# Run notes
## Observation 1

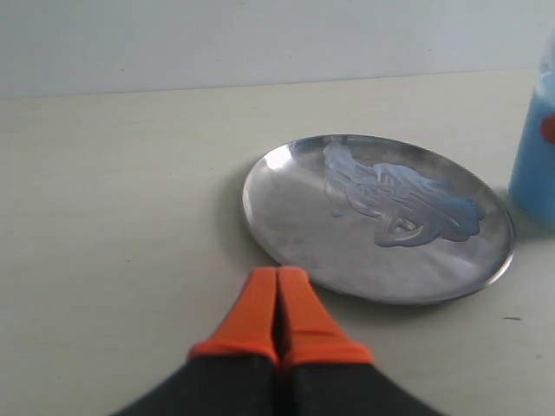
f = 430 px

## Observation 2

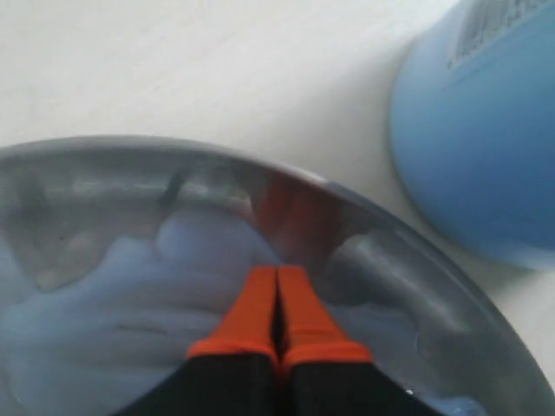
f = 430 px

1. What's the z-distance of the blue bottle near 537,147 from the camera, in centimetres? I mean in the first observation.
about 38.4cm
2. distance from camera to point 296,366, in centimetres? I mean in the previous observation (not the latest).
about 7.3cm
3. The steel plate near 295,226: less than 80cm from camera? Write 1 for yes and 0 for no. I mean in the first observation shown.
1
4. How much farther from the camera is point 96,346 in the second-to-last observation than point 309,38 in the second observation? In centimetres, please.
15.5cm
